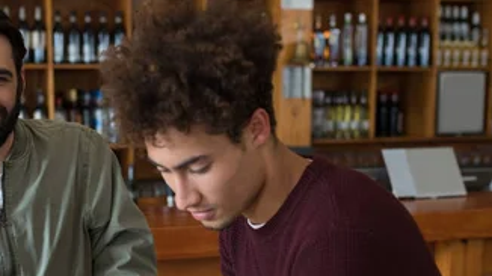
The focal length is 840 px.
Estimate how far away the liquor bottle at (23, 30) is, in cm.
513.5
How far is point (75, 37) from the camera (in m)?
5.211
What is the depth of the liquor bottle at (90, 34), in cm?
523.8
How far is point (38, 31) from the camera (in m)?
5.102
